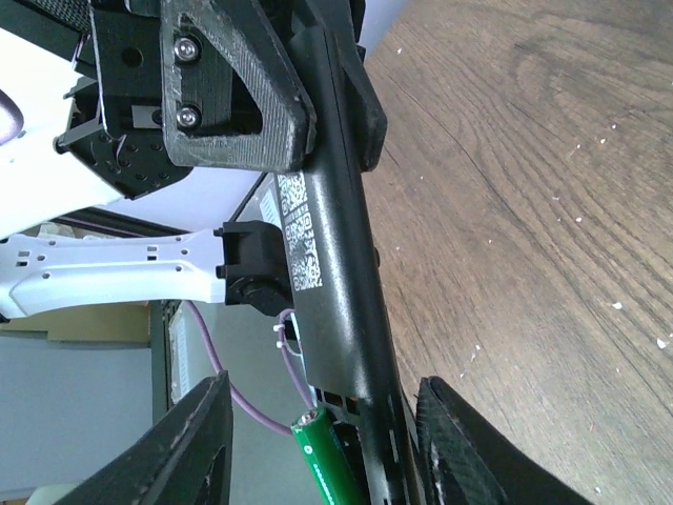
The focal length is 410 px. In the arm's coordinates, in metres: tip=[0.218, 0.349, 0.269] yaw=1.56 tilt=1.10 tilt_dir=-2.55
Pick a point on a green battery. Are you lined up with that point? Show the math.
Green battery: pixel (317, 439)
Going straight down, the gripper lands at: (341, 400)
Gap right in the picture ≈ -0.007 m
Gap up in the picture ≈ -0.008 m
Picture right, in the arm's axes = (cos(yaw), sin(yaw)) = (cos(1.56), sin(1.56)) = (0.011, 1.000)
Picture up, in the arm's axes = (-sin(yaw), cos(yaw)) = (-1.000, 0.011)
Move = gap right * picture right + gap up * picture up = -0.007 * (0.011, 1.000) + (-0.008) * (-1.000, 0.011) = (0.008, -0.007) m
Goal = tip + move = (0.218, 0.349) + (0.008, -0.007) = (0.226, 0.342) m
Distance to move = sqrt(0.008^2 + (-0.007)^2) = 0.011 m
Lined up (within 0.02 m)? 0.011 < 0.02, so yes
